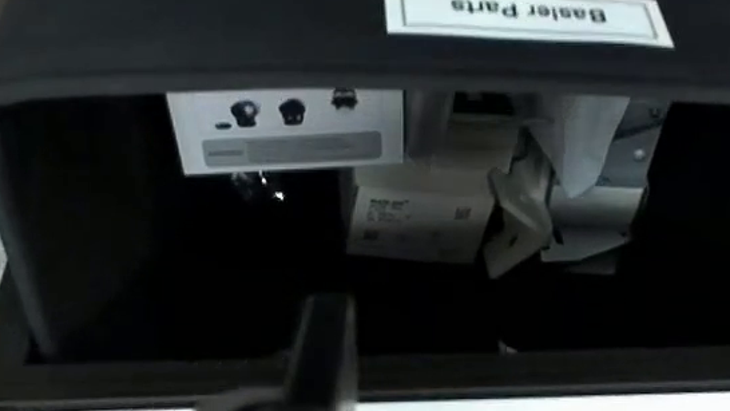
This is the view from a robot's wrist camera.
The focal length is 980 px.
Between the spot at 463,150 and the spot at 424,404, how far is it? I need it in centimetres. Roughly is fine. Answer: 31 cm
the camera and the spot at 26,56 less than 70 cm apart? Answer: Yes
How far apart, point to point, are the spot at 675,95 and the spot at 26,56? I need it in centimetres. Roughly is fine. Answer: 19 cm
